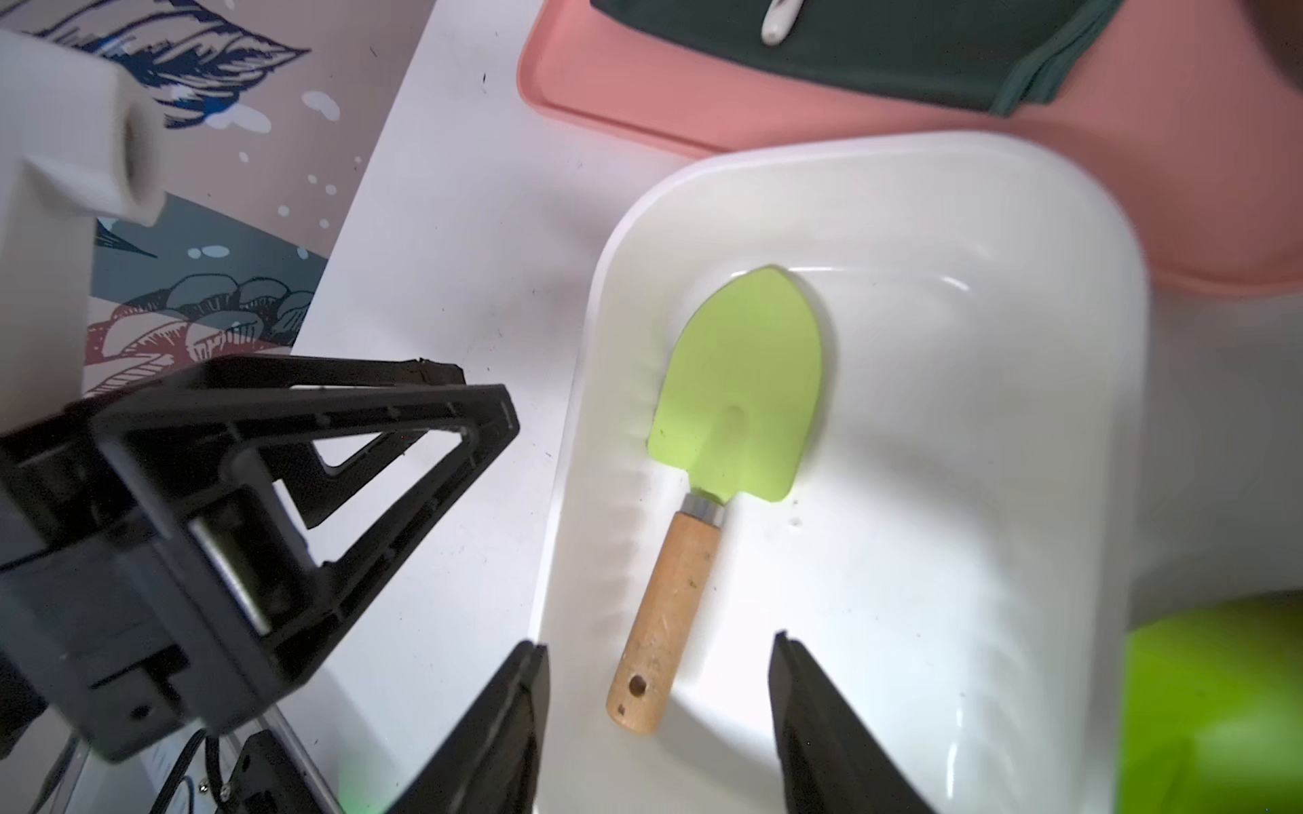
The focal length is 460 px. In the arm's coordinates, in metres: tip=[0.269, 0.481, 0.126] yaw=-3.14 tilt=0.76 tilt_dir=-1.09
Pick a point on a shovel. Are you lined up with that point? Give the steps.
Shovel: pixel (740, 394)
Spot straight below the gripper: (759, 578)
Error right in the picture ≈ -0.004 m
Error up in the picture ≈ 0.073 m
Picture right, in the arm's axes = (cos(yaw), sin(yaw)) = (cos(-3.14), sin(-3.14)) = (-1.000, -0.002)
Picture up, in the arm's axes = (-sin(yaw), cos(yaw)) = (0.002, -1.000)
Move = error right × picture right + error up × picture up = -0.004 × (-1.000, -0.002) + 0.073 × (0.002, -1.000) = (0.004, -0.073) m
Goal = tip + move = (0.269, 0.481) + (0.004, -0.073) = (0.273, 0.408) m
Length of the move = √(0.004² + (-0.073)²) = 0.073 m
Lined up (within 0.02 m)? 0.073 ≥ 0.02, so no
